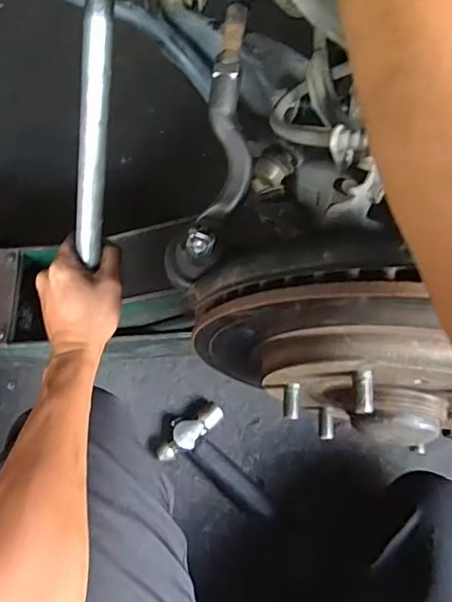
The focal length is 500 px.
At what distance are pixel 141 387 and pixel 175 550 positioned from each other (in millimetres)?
359

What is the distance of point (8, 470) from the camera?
0.392m

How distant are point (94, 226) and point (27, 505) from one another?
0.235 metres

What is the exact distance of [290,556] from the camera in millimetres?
765

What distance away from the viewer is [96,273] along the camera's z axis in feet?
1.581

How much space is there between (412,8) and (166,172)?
104.4 cm

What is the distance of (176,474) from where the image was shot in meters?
0.803

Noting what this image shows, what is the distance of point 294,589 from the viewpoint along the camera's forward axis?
2.470ft

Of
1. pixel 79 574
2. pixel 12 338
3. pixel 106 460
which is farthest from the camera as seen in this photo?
pixel 12 338

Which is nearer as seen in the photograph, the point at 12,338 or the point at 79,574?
the point at 79,574

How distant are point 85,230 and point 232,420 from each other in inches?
18.53

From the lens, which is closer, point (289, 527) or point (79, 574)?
point (79, 574)

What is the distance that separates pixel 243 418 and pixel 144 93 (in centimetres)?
71.6

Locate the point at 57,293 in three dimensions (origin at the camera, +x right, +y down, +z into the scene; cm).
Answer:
(-16.1, -0.9, 46.9)

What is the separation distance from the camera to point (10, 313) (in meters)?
0.747

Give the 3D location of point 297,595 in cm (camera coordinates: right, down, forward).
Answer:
(8.4, 36.5, 75.0)

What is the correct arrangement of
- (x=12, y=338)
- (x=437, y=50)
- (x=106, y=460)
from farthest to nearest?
(x=12, y=338) → (x=106, y=460) → (x=437, y=50)

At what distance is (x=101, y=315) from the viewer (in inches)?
19.07

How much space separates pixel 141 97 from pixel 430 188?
1.035m

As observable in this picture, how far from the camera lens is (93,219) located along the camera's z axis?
468 mm

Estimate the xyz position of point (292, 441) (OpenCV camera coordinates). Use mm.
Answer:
(94, 200, 829)

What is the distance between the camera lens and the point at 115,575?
0.465m
